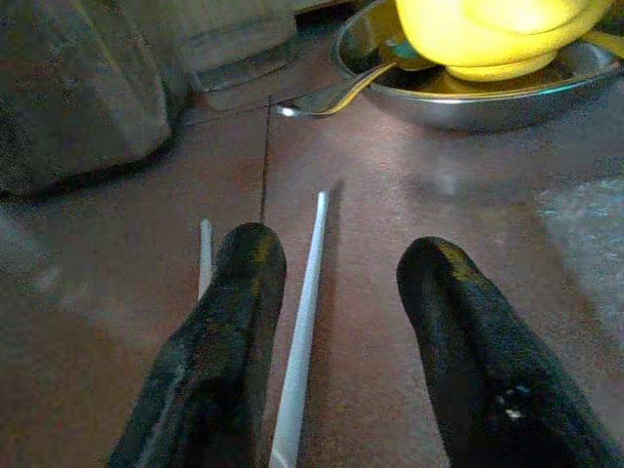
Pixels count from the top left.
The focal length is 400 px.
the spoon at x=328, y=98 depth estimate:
0.17 meters.
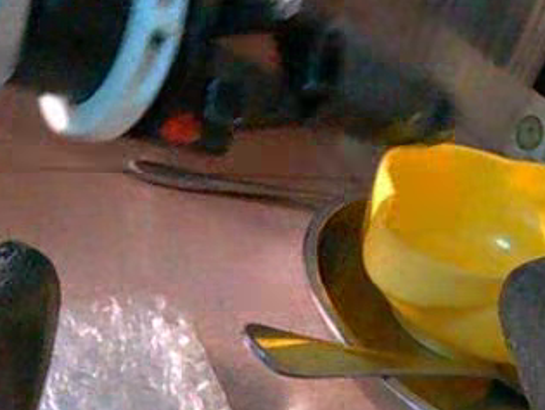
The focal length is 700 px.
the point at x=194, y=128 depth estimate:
0.20 meters.
